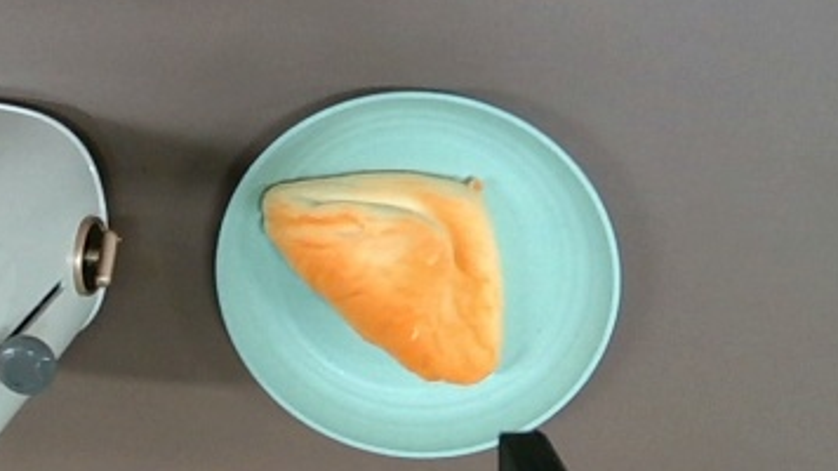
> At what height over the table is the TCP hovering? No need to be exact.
About 0.31 m
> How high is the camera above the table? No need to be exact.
About 0.44 m
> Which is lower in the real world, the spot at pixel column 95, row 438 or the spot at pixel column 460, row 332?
The spot at pixel column 95, row 438
